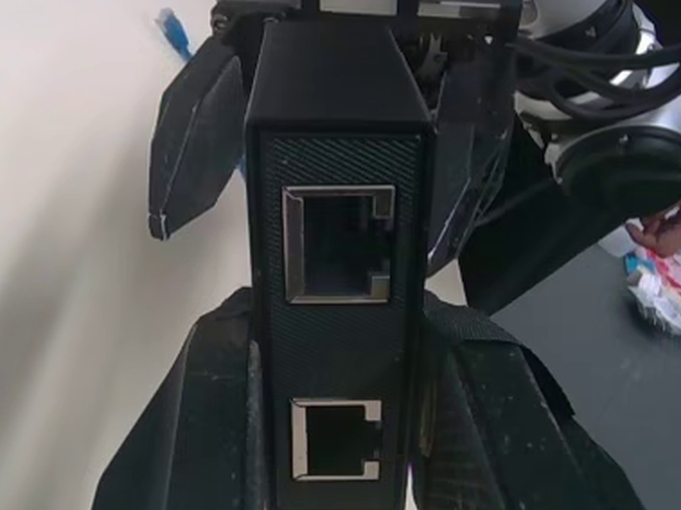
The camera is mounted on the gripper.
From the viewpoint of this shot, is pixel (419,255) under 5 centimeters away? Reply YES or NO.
NO
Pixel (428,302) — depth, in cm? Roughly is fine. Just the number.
9
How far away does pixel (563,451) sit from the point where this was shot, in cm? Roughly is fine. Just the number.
7
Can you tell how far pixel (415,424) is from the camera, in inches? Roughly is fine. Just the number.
4
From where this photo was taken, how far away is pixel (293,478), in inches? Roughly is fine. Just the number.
4
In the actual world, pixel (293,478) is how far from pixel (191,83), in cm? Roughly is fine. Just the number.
9
